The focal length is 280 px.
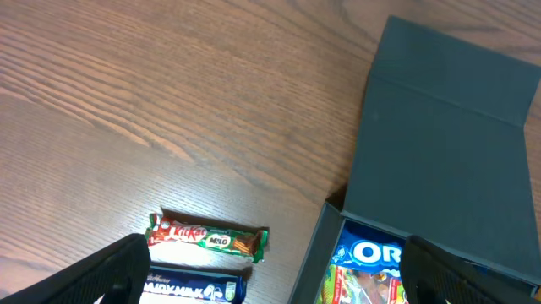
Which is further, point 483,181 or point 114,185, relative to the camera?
point 114,185

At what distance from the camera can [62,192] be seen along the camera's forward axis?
33.8cm

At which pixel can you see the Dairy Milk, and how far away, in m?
(190,288), 0.309 m

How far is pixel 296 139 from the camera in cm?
33.6

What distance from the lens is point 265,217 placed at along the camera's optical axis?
33.6 cm

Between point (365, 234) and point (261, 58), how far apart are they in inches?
9.32

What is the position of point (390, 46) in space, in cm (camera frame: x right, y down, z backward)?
(14.5, -13.1, -33.5)

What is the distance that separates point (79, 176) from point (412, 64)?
0.434 m

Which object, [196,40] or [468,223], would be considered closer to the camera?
[468,223]

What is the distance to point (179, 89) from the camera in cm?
33.7

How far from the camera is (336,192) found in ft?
1.102

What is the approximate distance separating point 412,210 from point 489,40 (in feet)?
0.808

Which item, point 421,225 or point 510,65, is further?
point 510,65

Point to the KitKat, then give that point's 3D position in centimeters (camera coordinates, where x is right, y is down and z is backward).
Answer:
(208,237), at (-7.2, 9.7, -31.0)

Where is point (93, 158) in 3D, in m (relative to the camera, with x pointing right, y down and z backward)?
(-0.222, 0.008, -0.337)

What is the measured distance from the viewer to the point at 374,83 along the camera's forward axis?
329 mm

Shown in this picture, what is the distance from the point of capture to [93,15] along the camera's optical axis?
33.8 cm

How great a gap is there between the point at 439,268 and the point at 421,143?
0.852 feet

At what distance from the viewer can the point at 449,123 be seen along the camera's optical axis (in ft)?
1.047
